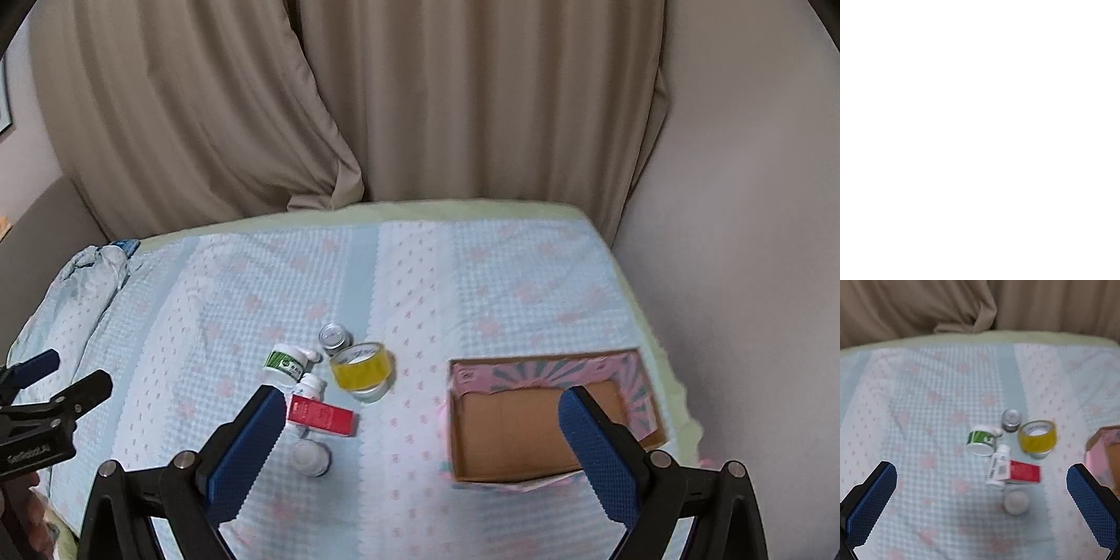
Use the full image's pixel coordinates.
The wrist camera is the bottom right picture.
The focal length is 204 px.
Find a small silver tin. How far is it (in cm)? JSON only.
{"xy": [1010, 419], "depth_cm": 58.3}
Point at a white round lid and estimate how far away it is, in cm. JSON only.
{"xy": [1017, 501], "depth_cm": 47.5}
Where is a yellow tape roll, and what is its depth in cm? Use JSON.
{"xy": [1037, 439], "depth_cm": 50.4}
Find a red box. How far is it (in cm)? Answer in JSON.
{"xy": [1024, 472], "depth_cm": 45.9}
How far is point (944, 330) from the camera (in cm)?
84.1
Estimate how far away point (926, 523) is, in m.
0.43
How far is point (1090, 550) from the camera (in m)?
0.38
